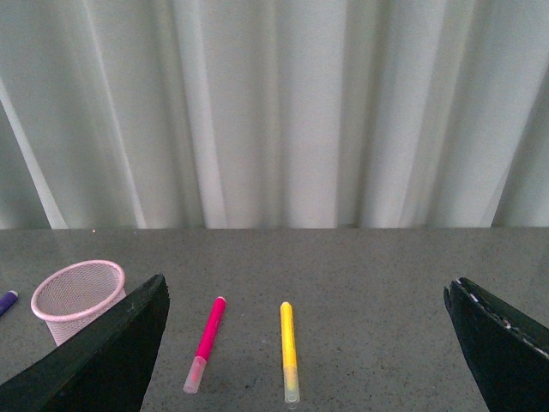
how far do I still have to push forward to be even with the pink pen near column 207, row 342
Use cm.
19.6
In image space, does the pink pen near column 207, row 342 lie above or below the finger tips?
Below.
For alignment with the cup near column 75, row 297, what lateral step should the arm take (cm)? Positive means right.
-23.2
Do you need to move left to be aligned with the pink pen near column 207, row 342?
Yes.
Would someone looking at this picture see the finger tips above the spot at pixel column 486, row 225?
No.
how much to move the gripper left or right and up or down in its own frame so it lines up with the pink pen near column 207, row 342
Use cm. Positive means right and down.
-8.9, 27.1
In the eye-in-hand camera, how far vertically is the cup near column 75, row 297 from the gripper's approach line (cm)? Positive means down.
20.5
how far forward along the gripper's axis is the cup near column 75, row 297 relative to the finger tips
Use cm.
20.3
